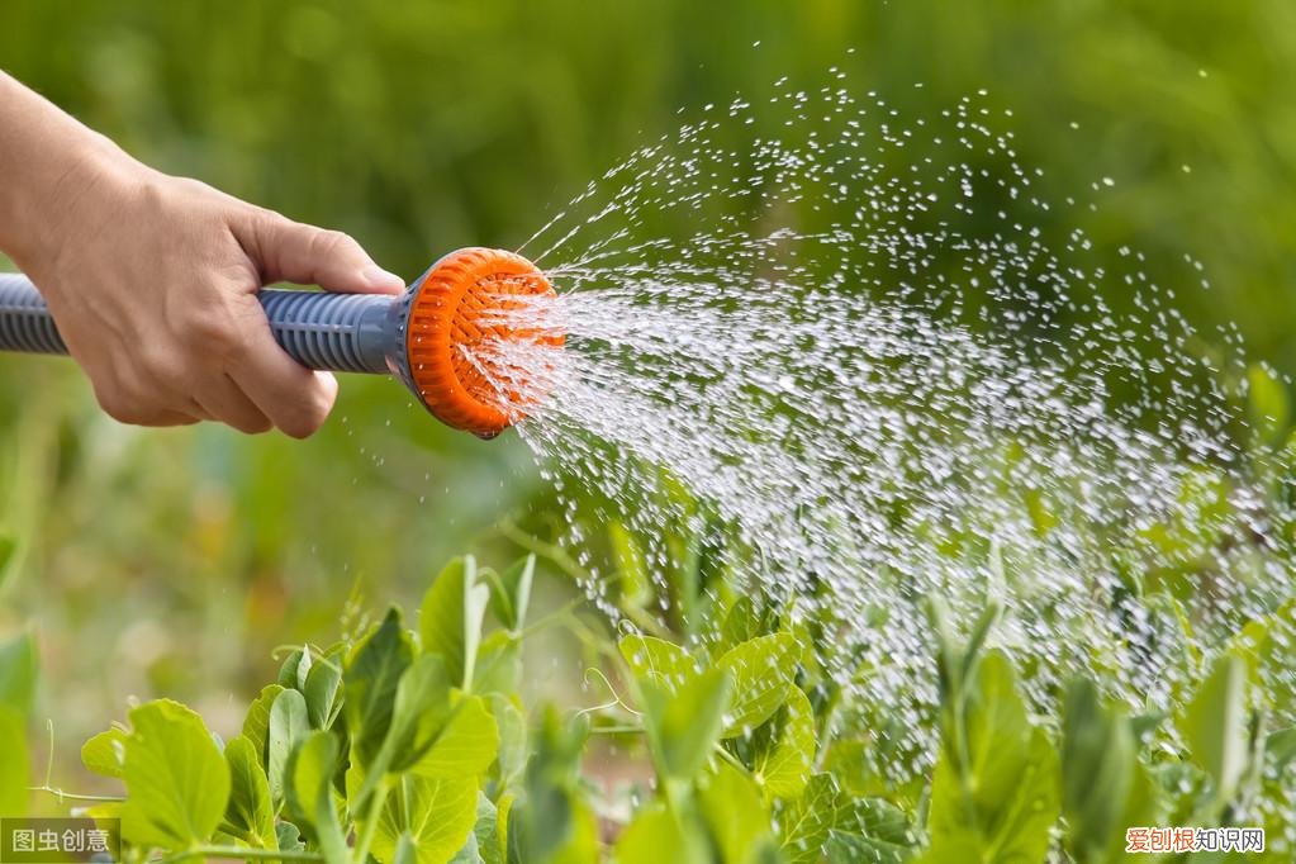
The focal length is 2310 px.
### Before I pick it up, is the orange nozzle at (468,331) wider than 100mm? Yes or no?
no

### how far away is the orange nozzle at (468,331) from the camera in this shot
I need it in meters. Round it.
0.91m.

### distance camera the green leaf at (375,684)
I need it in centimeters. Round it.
Close to 63cm.

